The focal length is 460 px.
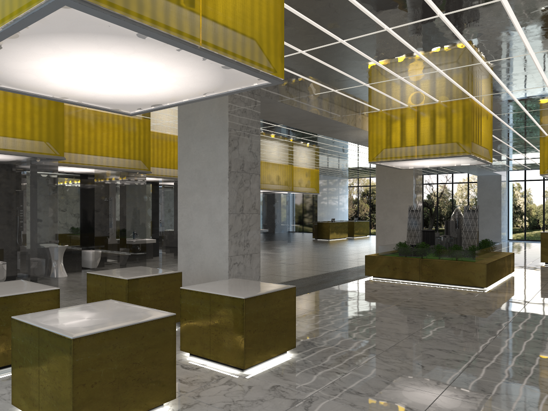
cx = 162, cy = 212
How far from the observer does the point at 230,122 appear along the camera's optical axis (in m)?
10.7

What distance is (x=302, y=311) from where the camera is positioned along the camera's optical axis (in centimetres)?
1108

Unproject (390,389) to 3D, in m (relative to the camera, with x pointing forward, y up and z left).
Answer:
(6.23, -2.41, -3.09)

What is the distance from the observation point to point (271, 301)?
7.24 metres

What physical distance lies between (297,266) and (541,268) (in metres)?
10.2

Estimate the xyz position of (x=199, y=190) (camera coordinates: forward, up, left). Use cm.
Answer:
(1131, 55, -90)

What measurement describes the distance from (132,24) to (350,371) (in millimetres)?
5846

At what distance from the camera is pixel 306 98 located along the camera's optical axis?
44.0ft

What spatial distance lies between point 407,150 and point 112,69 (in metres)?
13.0

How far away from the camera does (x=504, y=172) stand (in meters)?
37.3

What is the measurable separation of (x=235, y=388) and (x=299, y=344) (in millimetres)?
2576

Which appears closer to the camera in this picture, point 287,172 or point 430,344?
point 430,344

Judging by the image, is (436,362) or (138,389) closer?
(138,389)

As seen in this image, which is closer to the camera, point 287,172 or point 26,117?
point 26,117

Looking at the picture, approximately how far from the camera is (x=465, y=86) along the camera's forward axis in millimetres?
12654

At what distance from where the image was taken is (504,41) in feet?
30.5

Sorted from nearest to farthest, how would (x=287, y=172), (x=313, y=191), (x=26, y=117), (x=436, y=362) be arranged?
(x=436, y=362) → (x=26, y=117) → (x=287, y=172) → (x=313, y=191)

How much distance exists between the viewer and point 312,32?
29.1 feet

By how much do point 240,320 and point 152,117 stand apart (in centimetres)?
1154

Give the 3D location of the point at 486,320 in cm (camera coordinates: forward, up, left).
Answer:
(1015, -241, -719)

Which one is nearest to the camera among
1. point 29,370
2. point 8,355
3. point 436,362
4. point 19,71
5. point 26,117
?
point 29,370

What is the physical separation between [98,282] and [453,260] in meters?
12.2

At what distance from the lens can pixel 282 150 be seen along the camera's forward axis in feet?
85.1
